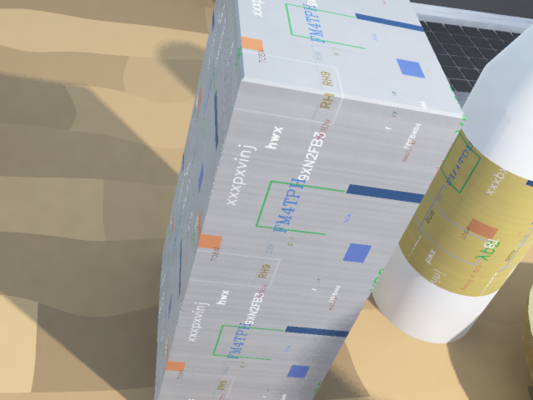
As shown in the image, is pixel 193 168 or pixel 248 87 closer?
pixel 248 87

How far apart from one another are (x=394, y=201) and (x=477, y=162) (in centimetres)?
9.9

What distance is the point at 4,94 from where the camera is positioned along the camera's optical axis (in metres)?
0.417

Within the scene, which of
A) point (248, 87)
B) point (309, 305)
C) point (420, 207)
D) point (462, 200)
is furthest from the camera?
point (420, 207)

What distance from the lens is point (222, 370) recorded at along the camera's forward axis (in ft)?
0.861

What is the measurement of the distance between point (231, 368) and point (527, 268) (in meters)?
0.237

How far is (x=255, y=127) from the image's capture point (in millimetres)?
182

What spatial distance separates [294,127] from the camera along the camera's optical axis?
0.183 metres

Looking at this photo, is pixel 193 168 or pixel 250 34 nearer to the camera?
pixel 250 34

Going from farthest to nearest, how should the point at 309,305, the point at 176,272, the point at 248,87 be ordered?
the point at 176,272 > the point at 309,305 > the point at 248,87

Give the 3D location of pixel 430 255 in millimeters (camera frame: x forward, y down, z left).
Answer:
(324, 27, -79)

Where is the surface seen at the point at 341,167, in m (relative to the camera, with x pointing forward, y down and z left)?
(0.194, -0.010, -0.022)

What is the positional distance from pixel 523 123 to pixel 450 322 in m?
0.120

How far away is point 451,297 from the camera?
0.331 m

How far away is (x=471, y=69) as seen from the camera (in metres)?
0.572

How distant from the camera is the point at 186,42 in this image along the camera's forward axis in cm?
51.6

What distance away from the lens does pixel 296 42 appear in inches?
7.54

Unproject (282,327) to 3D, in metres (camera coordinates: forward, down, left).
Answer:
(0.246, 0.047, -0.006)

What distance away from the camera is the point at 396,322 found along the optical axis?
1.167ft

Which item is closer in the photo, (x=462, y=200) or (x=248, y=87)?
(x=248, y=87)

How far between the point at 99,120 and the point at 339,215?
255 millimetres

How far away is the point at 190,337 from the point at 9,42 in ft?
0.996
